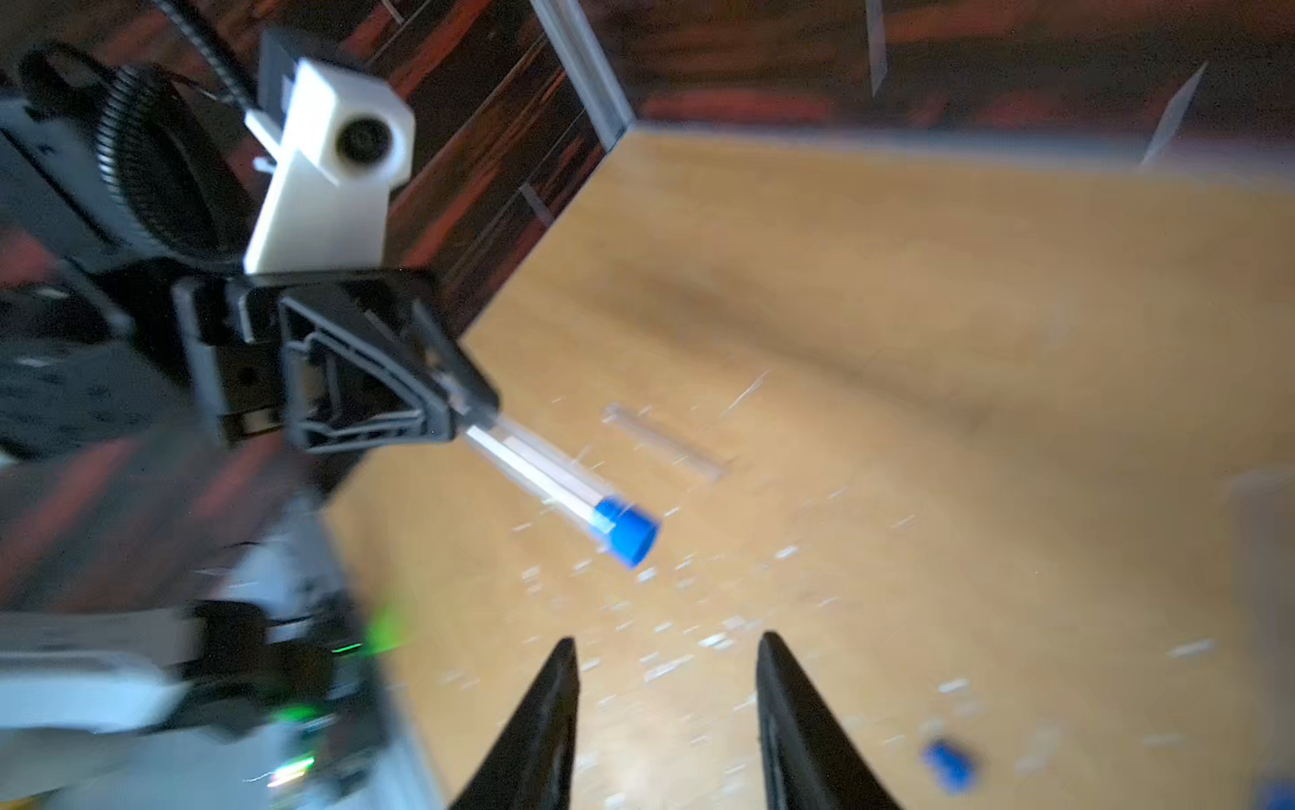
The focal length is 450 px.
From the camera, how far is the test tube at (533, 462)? roughly 16.7 cm
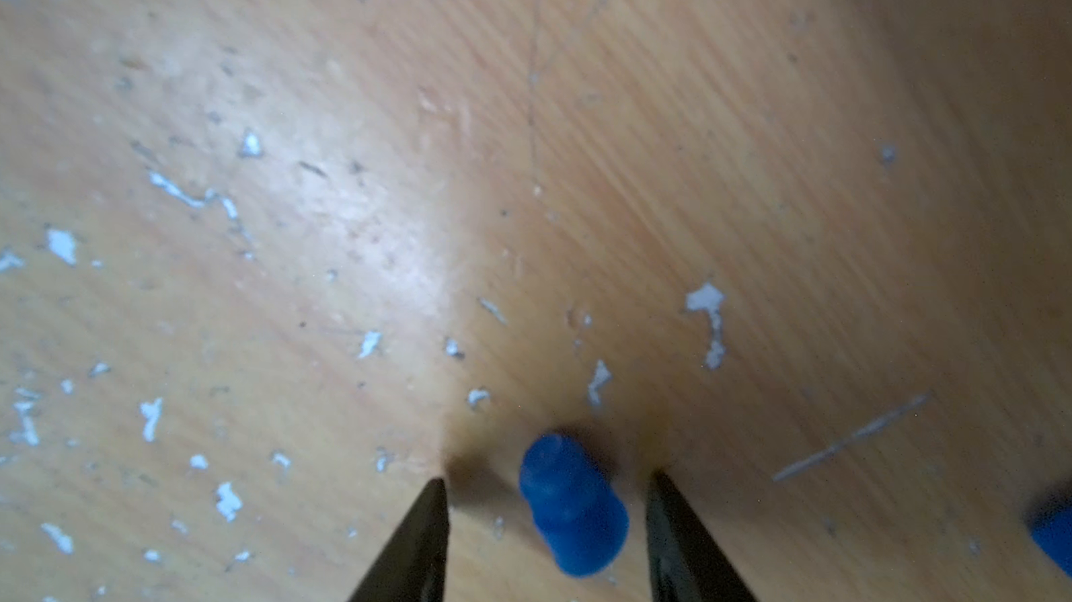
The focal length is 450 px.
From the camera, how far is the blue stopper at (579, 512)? roughly 8.5 cm
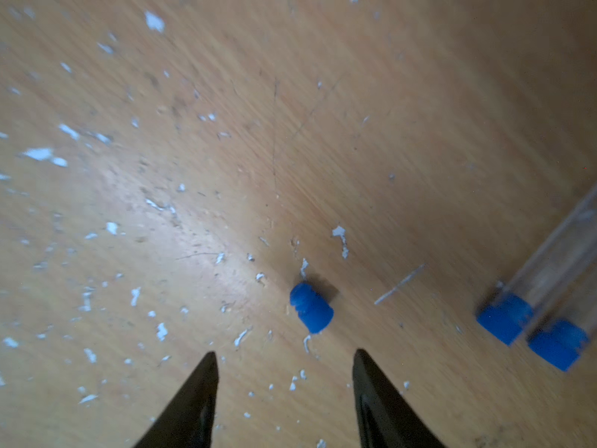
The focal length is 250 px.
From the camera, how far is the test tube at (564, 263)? roughly 11.9 cm
